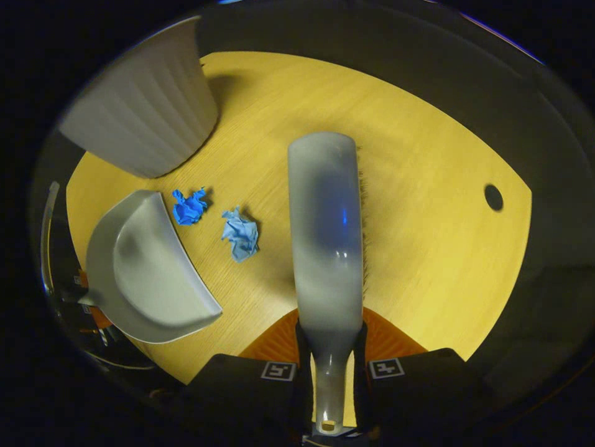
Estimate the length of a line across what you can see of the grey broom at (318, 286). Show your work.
True size ~ 3.7 cm
Edges: (295, 288), (362, 284)
Size in the image = sqrt((362 - 295)**2 + (288 - 284)**2) = 67 px
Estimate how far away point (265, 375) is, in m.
0.056
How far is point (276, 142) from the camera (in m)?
0.231
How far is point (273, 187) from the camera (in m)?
0.222
